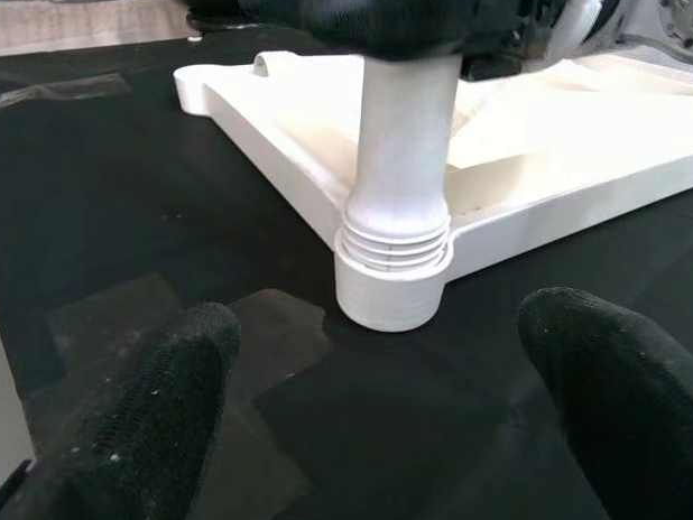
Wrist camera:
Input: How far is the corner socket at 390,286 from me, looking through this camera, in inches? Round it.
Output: The camera is 8 inches from the corner socket at 390,286.
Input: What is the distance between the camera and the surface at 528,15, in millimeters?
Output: The camera is 145 millimeters from the surface at 528,15.
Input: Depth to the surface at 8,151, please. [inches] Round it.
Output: Estimated at 14 inches.
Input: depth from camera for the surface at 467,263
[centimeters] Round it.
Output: The surface at 467,263 sits about 24 centimeters away.
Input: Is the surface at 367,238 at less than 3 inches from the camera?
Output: nope
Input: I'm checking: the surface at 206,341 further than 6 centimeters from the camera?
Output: yep
